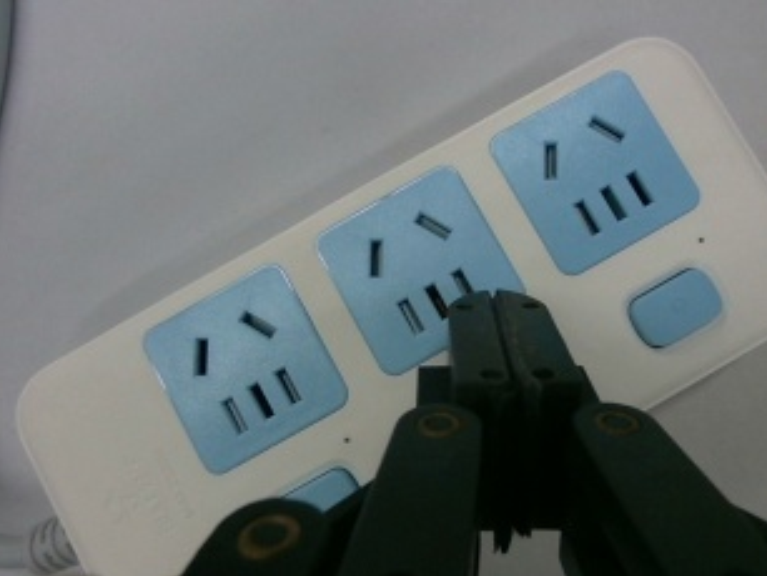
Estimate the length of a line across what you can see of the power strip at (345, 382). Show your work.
Actual span: about 16.6 cm
Edge pixels: (72, 532), (756, 159)
Apparent span = sqrt((756 - 72)^2 + (532 - 159)^2) = 779 px
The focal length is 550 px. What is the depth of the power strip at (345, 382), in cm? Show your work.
Depth = focal length * actual span / apparent span = 550 * 16.6 / 779 = 11.7 cm
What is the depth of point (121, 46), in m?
0.151
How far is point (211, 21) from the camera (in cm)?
15.1
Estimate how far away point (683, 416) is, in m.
0.141
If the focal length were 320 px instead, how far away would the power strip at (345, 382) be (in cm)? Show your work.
Depth = focal length * actual span / apparent span = 320 * 16.6 / 779 = 6.8 cm
